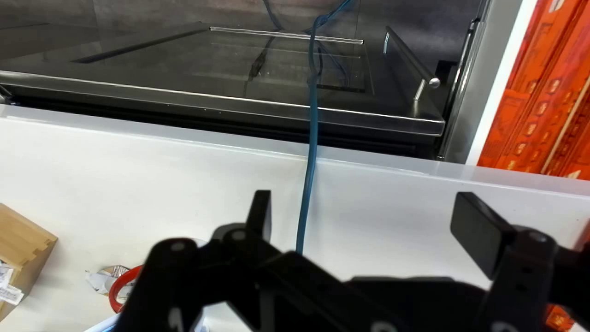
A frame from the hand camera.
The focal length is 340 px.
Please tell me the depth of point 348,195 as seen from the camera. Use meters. 0.384
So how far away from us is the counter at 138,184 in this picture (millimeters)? 425
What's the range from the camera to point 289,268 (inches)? 3.6
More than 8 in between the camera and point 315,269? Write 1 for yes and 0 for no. 0
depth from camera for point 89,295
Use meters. 0.549
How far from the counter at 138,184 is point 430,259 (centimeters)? 37.4
